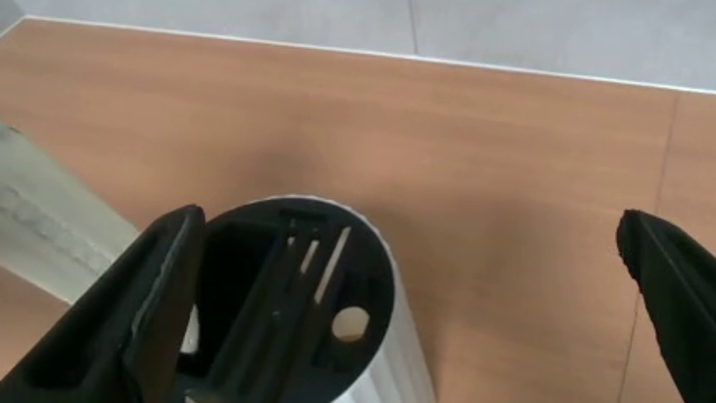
Estimate the camera's range to the spot at pixel (x=451, y=356). [inches] Roughly is fine. Leave out the unit.
18
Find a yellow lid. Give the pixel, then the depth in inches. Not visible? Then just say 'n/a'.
n/a
Quick one: depth of the holder at (x=320, y=382) (inches)? Roughly is fine. Leave out the unit. Not visible? Then just say 'n/a'.
10
